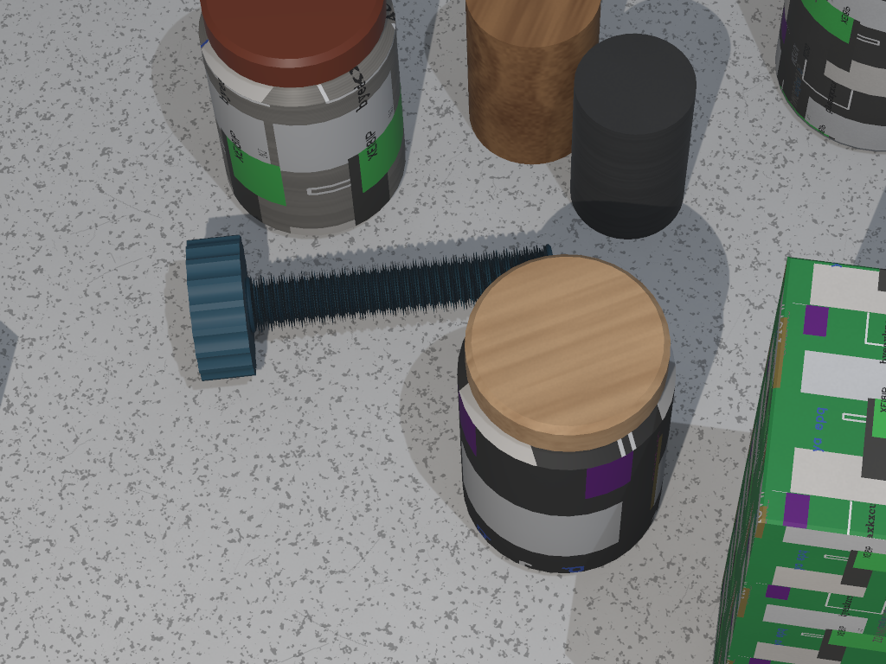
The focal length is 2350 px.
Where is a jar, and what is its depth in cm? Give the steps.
Pixel: (564, 412)
Edges: (459, 413), (670, 413)
Span in the image = 670 - 459 = 211 px
True span ≈ 6.4 cm
Distance = focal length × true span / span in the image = 2350 × 6.4 / 211 = 71.3 cm
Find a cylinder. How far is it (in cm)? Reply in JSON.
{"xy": [526, 73], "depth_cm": 79.2}
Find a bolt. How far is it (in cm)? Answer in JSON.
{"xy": [249, 305], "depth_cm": 78.1}
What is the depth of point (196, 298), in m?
0.767
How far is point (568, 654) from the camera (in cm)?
75.3
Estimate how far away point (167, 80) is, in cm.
86.4
